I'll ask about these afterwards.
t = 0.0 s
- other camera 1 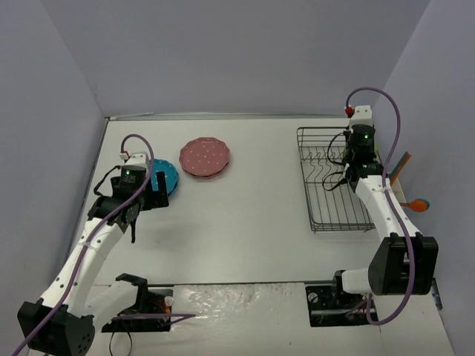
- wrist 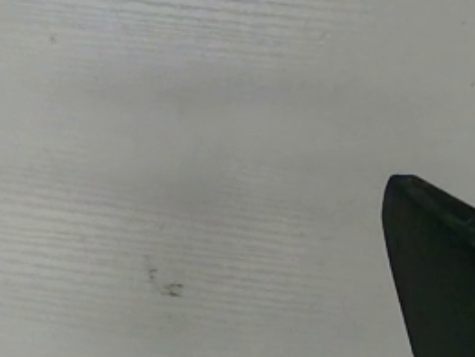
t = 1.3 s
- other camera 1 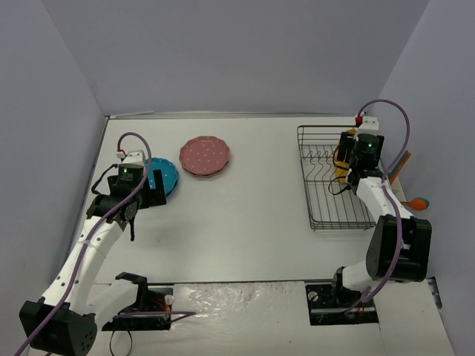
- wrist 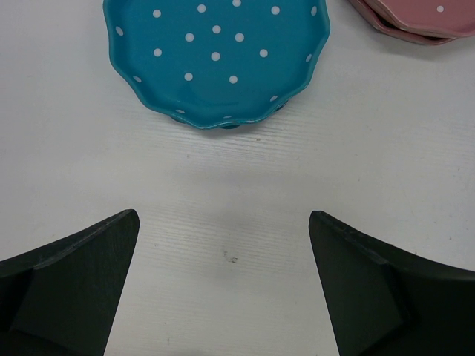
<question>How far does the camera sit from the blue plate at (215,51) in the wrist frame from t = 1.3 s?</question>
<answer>26.4cm</answer>
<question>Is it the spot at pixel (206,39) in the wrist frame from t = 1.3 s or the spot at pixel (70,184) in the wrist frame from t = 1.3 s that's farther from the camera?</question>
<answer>the spot at pixel (70,184) in the wrist frame from t = 1.3 s</answer>
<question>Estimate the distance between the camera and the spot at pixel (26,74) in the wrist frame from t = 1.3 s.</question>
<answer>29.7cm</answer>
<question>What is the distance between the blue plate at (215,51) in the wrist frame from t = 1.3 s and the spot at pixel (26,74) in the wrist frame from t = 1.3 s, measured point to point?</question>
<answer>20.1cm</answer>
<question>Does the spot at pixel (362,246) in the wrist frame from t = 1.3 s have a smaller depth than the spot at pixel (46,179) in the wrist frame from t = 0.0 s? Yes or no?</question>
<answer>yes</answer>
